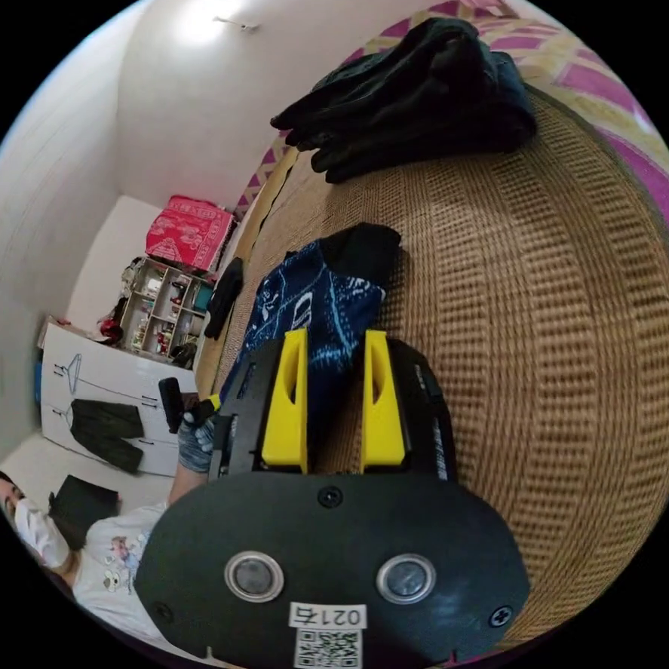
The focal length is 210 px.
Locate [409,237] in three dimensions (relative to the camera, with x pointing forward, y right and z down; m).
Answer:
(0.174, 0.067, -0.088)

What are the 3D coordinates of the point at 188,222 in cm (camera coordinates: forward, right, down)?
(207.5, -182.8, -138.1)

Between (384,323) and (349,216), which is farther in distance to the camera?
(349,216)

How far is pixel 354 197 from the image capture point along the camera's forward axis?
0.873ft

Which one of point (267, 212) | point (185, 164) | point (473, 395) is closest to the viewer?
point (473, 395)

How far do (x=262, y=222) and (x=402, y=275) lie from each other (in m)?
0.81

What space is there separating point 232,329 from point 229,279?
22.4cm

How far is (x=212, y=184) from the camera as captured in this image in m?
1.89

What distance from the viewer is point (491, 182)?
0.381ft

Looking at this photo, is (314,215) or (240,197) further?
(240,197)

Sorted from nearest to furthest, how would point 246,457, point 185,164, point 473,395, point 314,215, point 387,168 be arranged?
point 246,457, point 473,395, point 387,168, point 314,215, point 185,164

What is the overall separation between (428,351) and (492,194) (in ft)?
0.44

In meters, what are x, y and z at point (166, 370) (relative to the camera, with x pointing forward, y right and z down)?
(1.793, -1.743, 0.378)

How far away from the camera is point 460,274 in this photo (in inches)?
5.12

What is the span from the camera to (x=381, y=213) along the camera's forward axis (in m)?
0.21

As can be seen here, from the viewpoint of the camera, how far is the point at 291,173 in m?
0.77

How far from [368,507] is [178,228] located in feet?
10.11

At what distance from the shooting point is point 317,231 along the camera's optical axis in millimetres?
324

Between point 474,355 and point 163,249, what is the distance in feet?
9.83

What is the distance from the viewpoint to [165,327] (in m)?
2.17

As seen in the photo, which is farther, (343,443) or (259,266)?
(259,266)

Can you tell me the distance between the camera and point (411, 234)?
0.565ft

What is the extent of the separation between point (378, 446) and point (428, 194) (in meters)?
0.21
